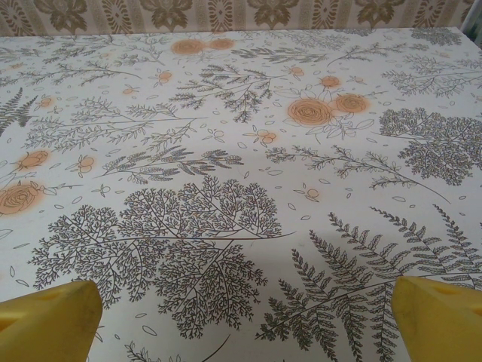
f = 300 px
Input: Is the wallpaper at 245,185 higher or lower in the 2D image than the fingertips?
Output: higher
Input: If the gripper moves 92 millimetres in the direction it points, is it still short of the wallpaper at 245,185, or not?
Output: yes
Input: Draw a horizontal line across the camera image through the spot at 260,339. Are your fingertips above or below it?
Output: above
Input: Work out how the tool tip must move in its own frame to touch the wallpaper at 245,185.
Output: right 1 millimetre, down 22 millimetres, forward 123 millimetres
